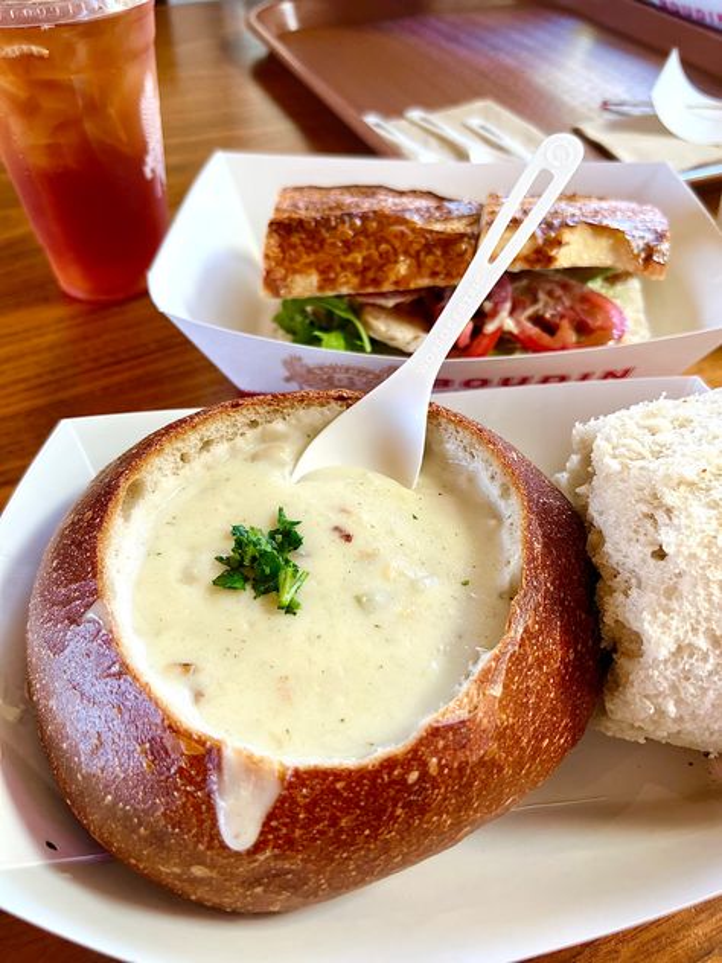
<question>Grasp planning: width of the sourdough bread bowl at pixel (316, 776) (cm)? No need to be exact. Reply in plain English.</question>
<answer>It's about 14 centimetres across.</answer>
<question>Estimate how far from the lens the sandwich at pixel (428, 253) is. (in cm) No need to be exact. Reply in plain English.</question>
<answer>47 centimetres or so.</answer>
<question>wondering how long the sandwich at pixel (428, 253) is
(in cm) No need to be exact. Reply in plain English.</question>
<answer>15 centimetres end to end.</answer>
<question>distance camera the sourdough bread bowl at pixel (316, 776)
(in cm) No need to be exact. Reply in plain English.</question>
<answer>The sourdough bread bowl at pixel (316, 776) sits about 31 centimetres away.</answer>
